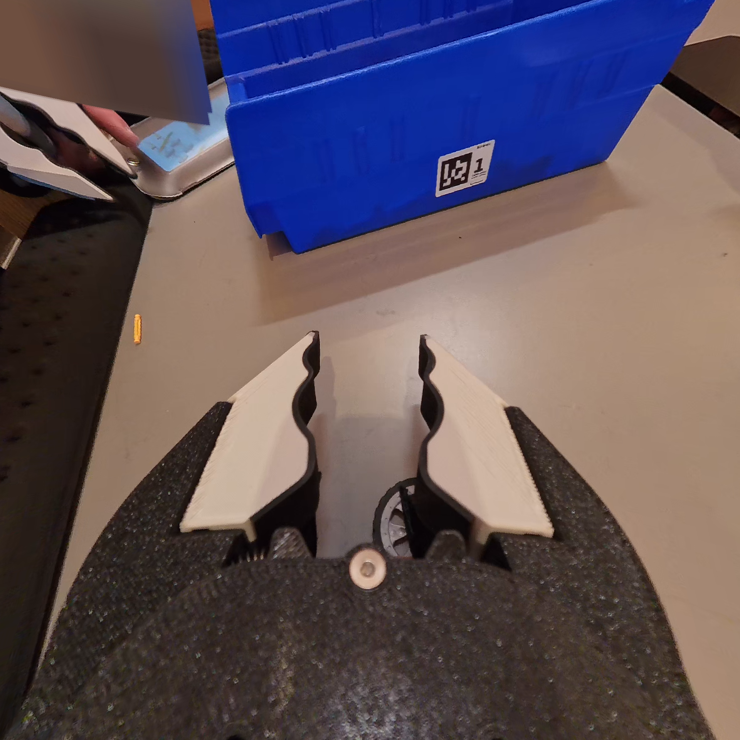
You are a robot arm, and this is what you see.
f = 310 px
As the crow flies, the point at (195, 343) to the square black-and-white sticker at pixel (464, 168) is 22.6 centimetres.
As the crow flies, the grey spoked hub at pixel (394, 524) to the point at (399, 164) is 21.4 centimetres.
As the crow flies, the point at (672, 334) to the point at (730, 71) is 32.4 centimetres.
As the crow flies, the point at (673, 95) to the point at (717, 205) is 15.3 centimetres.
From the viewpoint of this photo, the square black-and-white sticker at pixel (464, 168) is 22.0 centimetres away.
